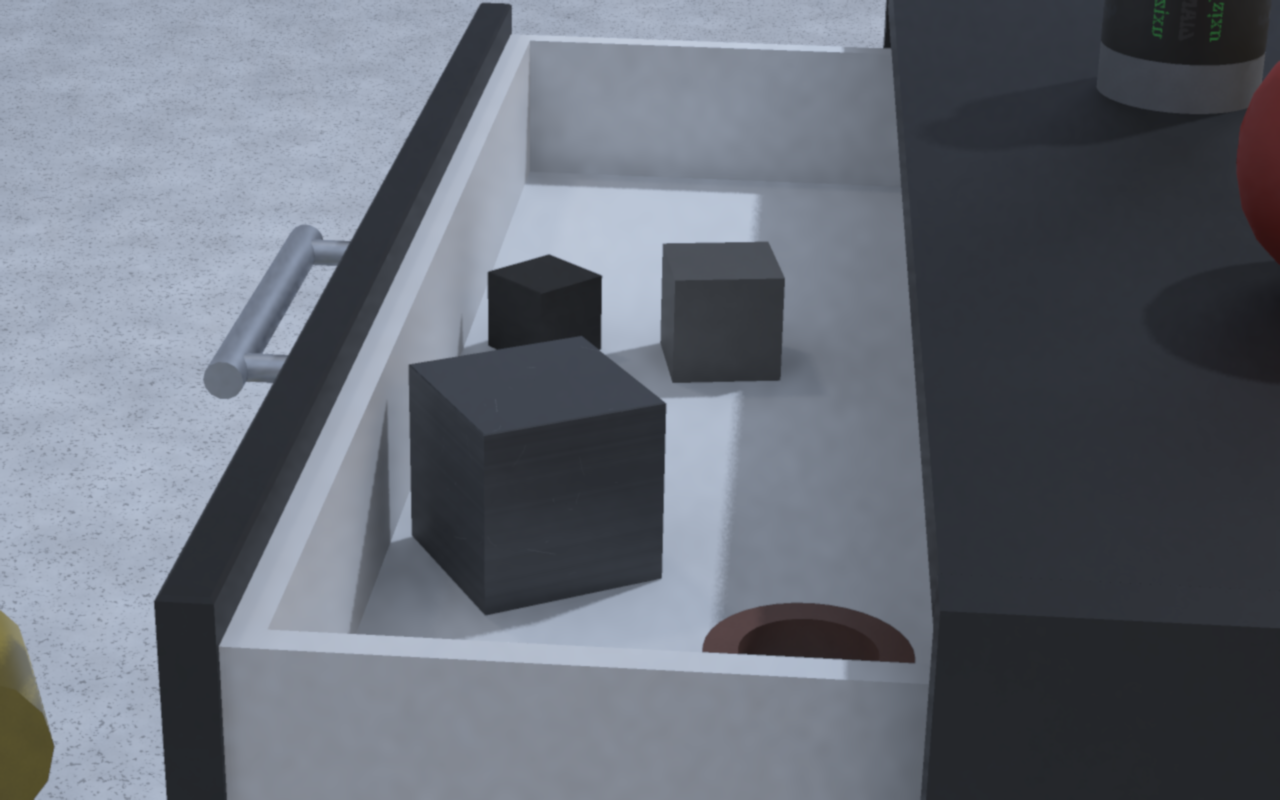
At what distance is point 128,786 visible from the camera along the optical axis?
1.186 meters

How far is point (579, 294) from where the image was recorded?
765mm

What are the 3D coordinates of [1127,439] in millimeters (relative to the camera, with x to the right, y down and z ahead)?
(103, 8, 526)

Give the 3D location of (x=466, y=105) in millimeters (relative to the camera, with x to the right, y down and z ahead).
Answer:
(-57, -97, 818)

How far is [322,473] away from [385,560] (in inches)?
3.03

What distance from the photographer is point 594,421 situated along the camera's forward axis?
0.609 meters

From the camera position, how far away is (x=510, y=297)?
0.765m

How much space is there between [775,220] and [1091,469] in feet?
1.301

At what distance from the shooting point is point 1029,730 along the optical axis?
18.11 inches

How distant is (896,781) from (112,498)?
3.439 feet

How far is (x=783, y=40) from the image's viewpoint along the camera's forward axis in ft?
8.128

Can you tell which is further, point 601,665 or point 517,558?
point 517,558

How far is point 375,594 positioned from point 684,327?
0.163m

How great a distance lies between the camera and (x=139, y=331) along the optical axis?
1725mm

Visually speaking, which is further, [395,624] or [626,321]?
[626,321]

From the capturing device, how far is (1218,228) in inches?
25.72

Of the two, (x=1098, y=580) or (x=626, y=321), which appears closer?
(x=1098, y=580)
